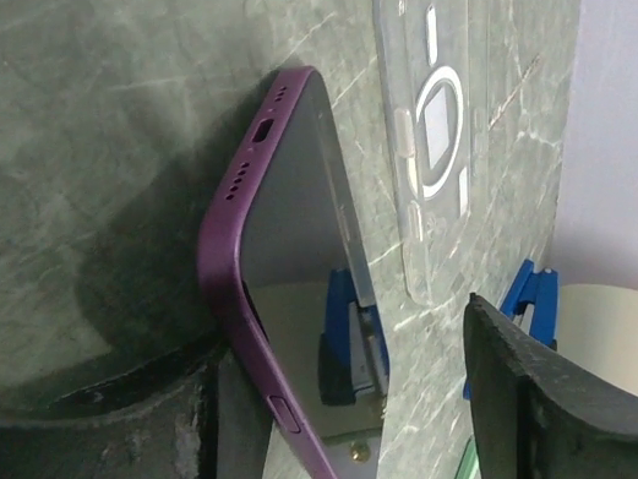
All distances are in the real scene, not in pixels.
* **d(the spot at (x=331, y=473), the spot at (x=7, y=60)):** 4.7 inches.
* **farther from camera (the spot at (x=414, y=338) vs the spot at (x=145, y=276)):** The spot at (x=414, y=338).
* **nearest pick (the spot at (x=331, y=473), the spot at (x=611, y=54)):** The spot at (x=331, y=473).
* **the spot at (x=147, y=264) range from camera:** 4.6 inches.
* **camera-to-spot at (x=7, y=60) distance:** 3.4 inches.
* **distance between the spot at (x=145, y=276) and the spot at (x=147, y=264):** 0.1 inches.
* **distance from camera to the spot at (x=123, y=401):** 3.1 inches.
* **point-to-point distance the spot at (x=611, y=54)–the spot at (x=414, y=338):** 13.0 inches.
